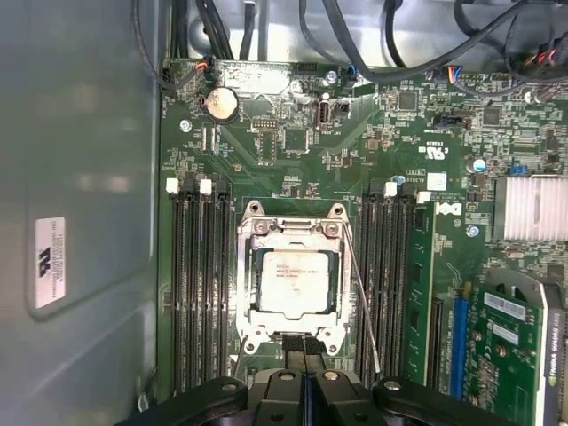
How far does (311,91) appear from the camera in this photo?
234 mm

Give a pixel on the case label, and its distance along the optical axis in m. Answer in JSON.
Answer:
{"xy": [50, 263], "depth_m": 0.124}

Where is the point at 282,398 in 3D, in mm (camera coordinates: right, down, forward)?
(0, 53, 102)

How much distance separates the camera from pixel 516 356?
0.185 metres

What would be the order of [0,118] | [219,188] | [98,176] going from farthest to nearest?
[219,188]
[98,176]
[0,118]

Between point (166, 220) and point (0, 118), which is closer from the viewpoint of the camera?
point (0, 118)

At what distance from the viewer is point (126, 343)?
19.9 centimetres

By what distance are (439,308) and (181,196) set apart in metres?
0.186

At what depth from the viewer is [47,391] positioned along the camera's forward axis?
125 mm

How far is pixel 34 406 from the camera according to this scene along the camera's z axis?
0.117 meters

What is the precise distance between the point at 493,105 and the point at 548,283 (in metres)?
0.127

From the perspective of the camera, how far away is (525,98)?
238mm

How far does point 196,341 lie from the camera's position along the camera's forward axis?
0.779 feet

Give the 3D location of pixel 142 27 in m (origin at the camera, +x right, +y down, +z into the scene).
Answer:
(-0.081, -0.109, 0.200)

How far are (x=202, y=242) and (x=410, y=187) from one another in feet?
0.457

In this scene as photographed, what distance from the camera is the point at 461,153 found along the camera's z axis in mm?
239

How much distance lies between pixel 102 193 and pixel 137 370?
0.122 meters

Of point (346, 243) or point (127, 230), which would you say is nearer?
point (127, 230)
